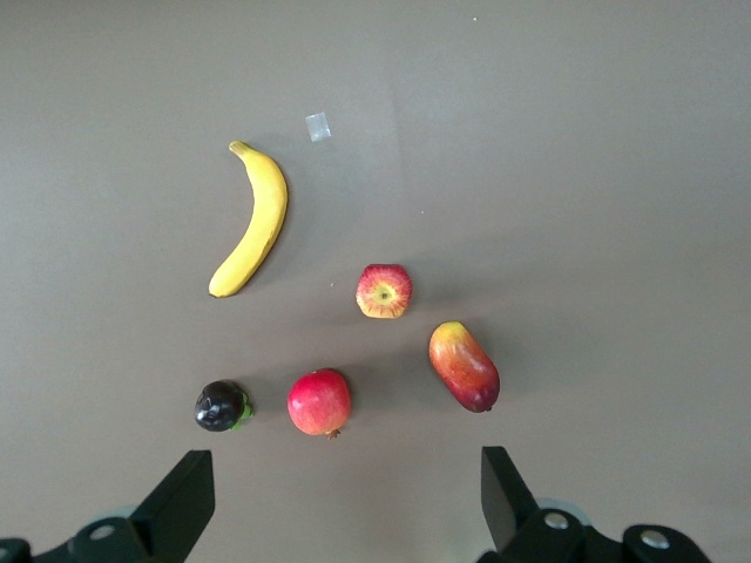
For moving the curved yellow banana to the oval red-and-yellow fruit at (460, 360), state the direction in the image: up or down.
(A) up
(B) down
B
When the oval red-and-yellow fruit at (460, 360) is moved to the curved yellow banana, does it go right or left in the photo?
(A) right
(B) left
B
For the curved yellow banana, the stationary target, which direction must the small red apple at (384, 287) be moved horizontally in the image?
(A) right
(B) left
B
